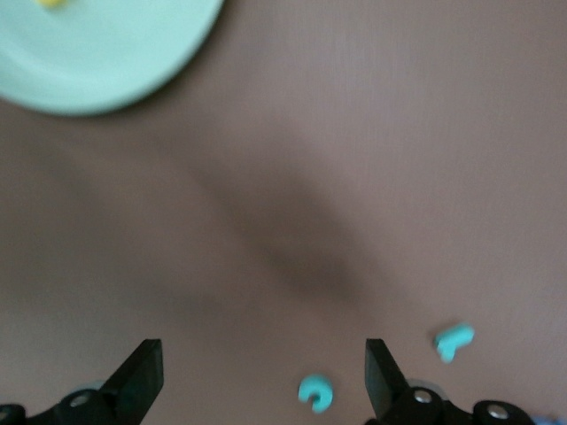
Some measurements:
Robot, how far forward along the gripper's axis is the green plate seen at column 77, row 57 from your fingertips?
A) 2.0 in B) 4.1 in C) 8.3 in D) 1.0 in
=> A
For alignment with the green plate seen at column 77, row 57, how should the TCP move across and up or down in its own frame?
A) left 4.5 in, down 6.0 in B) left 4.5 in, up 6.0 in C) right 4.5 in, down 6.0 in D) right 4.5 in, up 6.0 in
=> B
